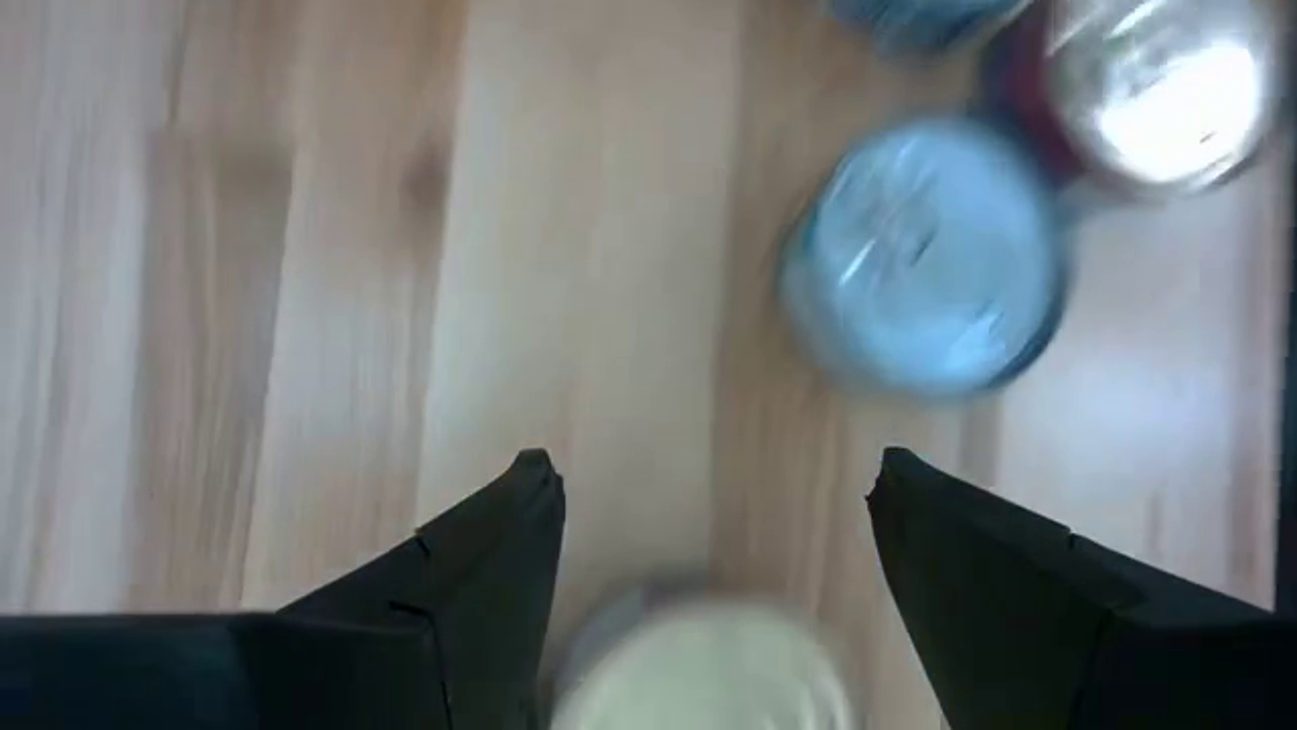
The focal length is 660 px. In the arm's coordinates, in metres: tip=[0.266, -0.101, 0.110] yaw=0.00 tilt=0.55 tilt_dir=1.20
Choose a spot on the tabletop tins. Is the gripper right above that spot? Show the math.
Tabletop tins: at (923, 252)
Where the gripper would land: (620, 484)
Error right in the picture ≈ 0.085 m
Error up in the picture ≈ 0.069 m
Picture right, in the arm's axes = (cos(yaw), sin(yaw)) = (cos(0.00), sin(0.00)) = (1.000, 0.000)
Picture up, in the arm's axes = (-sin(yaw), cos(yaw)) = (0.000, 1.000)
Move = error right × picture right + error up × picture up = 0.085 × (1.000, 0.000) + 0.069 × (0.000, 1.000) = (0.085, 0.069) m
Goal = tip + move = (0.266, -0.101) + (0.085, 0.069) = (0.351, -0.032) m
Distance to move = √(0.085² + 0.069²) = 0.109 m
Lined up (within 0.02 m)? 0.109 ≥ 0.02, so no
